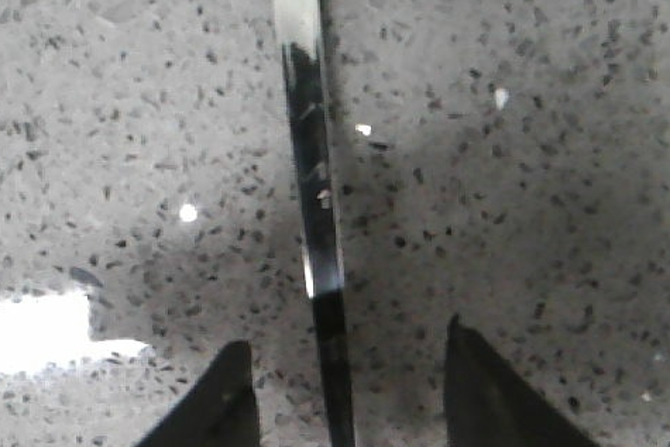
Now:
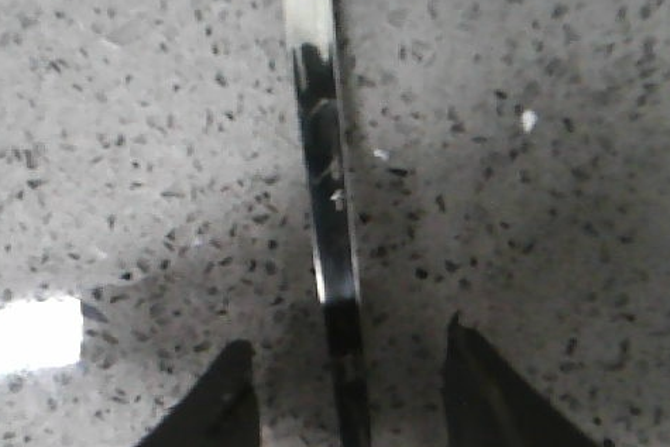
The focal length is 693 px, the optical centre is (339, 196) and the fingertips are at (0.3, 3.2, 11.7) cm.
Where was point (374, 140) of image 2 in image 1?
[356, 115]
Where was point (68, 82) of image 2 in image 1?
[65, 58]
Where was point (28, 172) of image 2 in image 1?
[28, 144]
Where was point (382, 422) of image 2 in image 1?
[362, 381]
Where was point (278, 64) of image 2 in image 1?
[266, 42]
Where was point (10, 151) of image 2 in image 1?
[10, 124]
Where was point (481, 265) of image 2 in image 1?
[456, 234]
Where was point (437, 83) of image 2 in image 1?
[416, 62]
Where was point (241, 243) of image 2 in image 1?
[231, 213]
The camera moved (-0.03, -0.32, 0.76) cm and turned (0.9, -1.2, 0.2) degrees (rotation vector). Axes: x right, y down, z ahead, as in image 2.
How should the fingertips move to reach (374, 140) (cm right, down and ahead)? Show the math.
Match in image 1: (356, 115)
Lens distortion: small
Corrected for the turn = (356, 115) rotated by (-0.9, 1.2, -0.2) degrees = (370, 126)
Parallax in y = 126 - 140 = -14 px
Pixels from centre = 126 - 196 = -70 px
Depth = (focal length · move down - pixels from centre · move ahead) / parallax = (693 · (-0.32) - (-70) · 0.76) / (-14) = (-221.76 - (-53.2)) / (-14) = -168.56 / (-14) = 12.0 cm
Right of the camera = (x - centre x) · depth / focal length = (374 - 339) · 12.0 / 693 = 0.6 cm
Down from the camera = (y - centre y) · depth / focal length = (140 - 196) · 12.0 / 693 = -1.0 cm
Offset = (right, down, depth) - fingertips = (0.6, -1.0, 12.0) - (0.3, 3.2, 11.7) = (0.3, -4.2, 0.3) cm
If I closed now, would that point be between the fingertips? no
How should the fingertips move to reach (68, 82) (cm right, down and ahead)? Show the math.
Match in image 1: (65, 58)
Lens distortion: small
Corrected for the turn = (65, 58) rotated by (-0.9, 1.2, -0.2) degrees = (82, 71)
Parallax in x = 82 - 68 = 14 px
Pixels from centre = 82 - 339 = -257 px
Depth = (focal length · move right - pixels from centre · move ahead) / parallax = (693 · (-0.03) - (-257) · 0.76) / 14 = (-20.79 - (-195.32)) / 14 = 174.53 / 14 = 12.5 cm
Right of the camera = (x - centre x) · depth / focal length = (68 - 339) · 12.5 / 693 = -4.9 cm
Down from the camera = (y - centre y) · depth / focal length = (82 - 196) · 12.5 / 693 = -2.1 cm
Offset = (right, down, depth) - fingertips = (-4.9, -2.1, 12.5) - (0.3, 3.2, 11.7) = (-5.2, -5.3, 0.8) cm
If I closed now, would that point be between the fingertips? no
